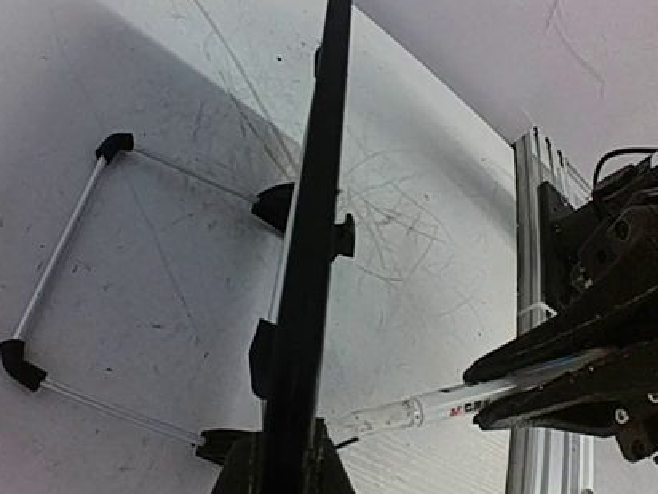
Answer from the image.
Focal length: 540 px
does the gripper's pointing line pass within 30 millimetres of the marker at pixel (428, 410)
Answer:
nope
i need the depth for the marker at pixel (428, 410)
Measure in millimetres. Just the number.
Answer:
146
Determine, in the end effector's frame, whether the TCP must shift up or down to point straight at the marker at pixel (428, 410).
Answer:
down
